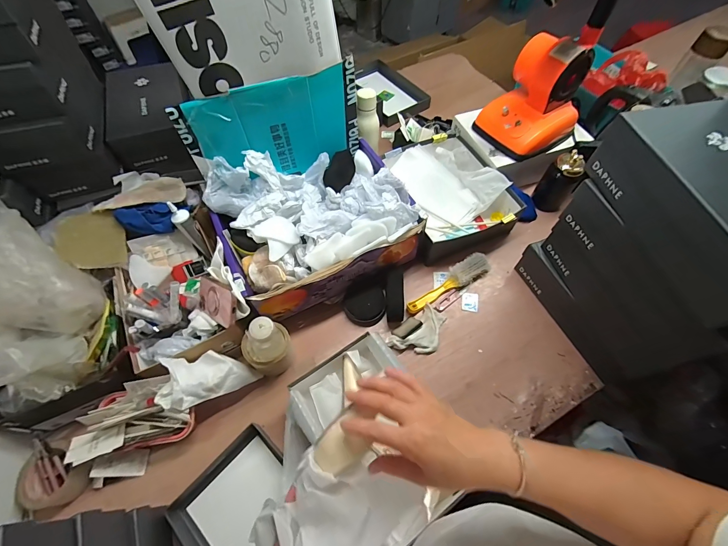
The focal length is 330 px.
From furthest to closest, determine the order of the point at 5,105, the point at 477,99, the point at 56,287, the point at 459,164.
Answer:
the point at 477,99
the point at 459,164
the point at 5,105
the point at 56,287

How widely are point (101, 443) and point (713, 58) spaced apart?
1.626 m

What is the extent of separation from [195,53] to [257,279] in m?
0.393

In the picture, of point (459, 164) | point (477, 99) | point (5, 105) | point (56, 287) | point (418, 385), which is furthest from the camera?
point (477, 99)

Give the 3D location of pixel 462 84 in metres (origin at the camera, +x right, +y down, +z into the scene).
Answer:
(0.335, -0.640, 1.113)

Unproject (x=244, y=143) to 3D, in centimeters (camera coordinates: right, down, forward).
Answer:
(-24.3, -26.5, 66.9)

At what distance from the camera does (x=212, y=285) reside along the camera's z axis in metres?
0.632

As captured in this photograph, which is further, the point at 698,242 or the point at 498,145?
the point at 498,145

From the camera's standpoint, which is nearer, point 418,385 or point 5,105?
point 418,385

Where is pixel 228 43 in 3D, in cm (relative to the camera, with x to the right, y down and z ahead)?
(-22.0, -37.4, 53.5)

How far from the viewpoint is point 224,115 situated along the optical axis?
618 mm

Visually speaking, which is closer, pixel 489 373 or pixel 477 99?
pixel 489 373

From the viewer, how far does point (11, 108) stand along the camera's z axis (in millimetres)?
625

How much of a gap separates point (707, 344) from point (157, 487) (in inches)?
35.05

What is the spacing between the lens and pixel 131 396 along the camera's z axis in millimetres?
585

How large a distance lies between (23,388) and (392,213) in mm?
685

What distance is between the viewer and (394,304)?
0.700 m

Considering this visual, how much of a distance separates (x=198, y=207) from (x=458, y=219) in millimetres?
640

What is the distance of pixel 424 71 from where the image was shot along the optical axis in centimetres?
119.5

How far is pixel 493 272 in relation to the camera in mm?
779

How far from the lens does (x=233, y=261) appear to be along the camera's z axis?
650 mm

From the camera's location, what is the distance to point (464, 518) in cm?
42.5

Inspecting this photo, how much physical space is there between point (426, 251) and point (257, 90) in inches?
18.47
